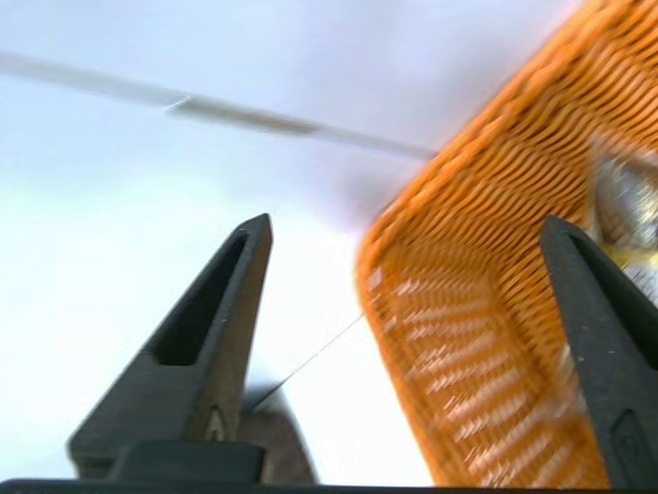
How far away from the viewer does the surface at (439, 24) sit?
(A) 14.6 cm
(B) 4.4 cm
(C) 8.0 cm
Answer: A
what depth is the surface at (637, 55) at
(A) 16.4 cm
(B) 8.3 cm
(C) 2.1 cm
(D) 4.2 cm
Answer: A
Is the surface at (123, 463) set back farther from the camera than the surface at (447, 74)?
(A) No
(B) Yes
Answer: A
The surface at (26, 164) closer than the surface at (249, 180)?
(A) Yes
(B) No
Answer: A
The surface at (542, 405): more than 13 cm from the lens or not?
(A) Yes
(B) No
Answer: A
